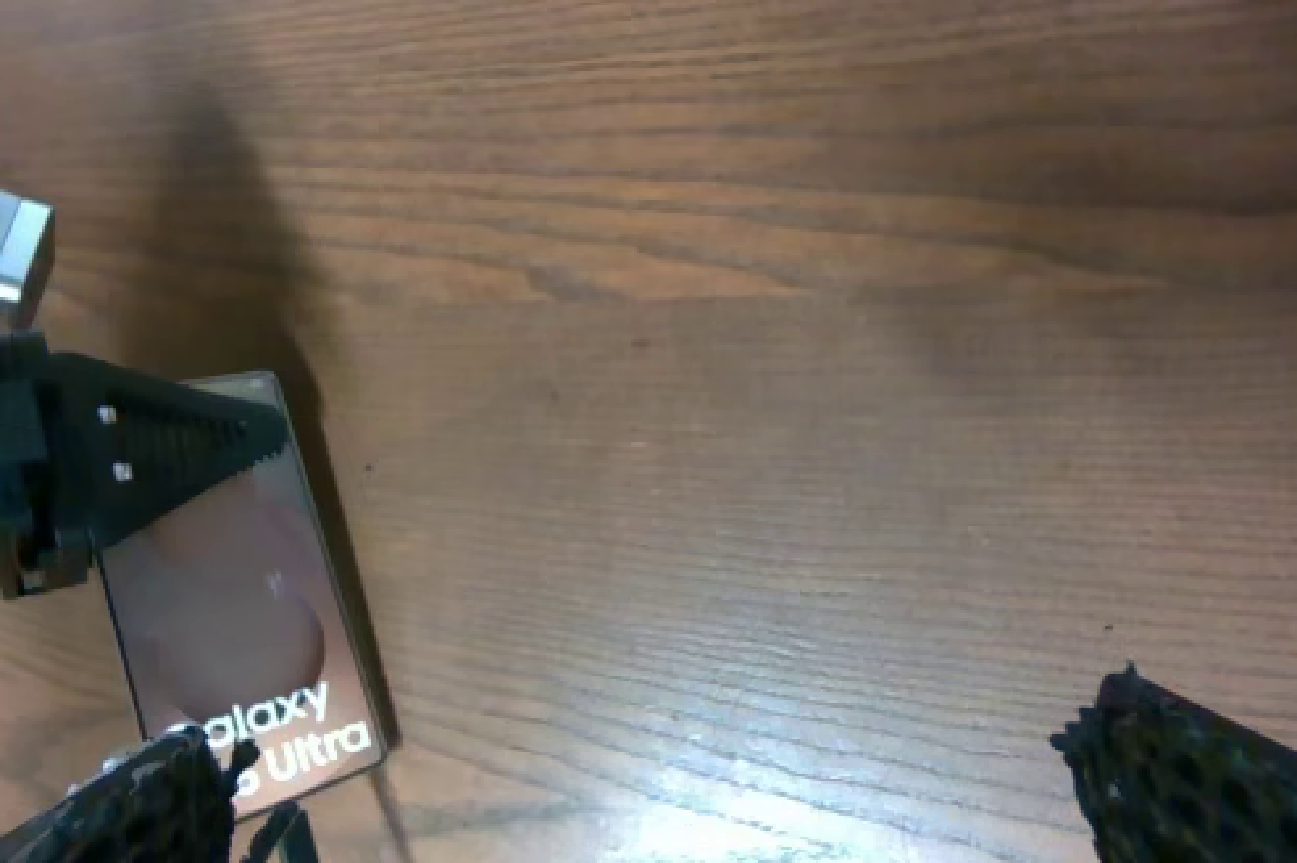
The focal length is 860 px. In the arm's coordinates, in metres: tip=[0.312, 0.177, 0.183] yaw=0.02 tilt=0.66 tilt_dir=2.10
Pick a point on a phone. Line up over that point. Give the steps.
Phone: at (243, 661)
Where the gripper would land: (841, 658)
Error right in the image: about -0.213 m
Error up in the image: about -0.007 m
Image right, in the arm's axes = (cos(yaw), sin(yaw)) = (cos(0.02), sin(0.02)) = (1.000, 0.020)
Image up, in the arm's axes = (-sin(yaw), cos(yaw)) = (-0.020, 1.000)
Move = error right * image right + error up * image up = -0.213 * (1.000, 0.020) + (-0.007) * (-0.020, 1.000) = (-0.213, -0.011) m
Target = tip + move = (0.312, 0.177) + (-0.213, -0.011) = (0.099, 0.166) m
Distance to move = sqrt((-0.213)^2 + (-0.011)^2) = 0.213 m
Lined up already (within 0.02 m)? 0.213 >= 0.02, so no
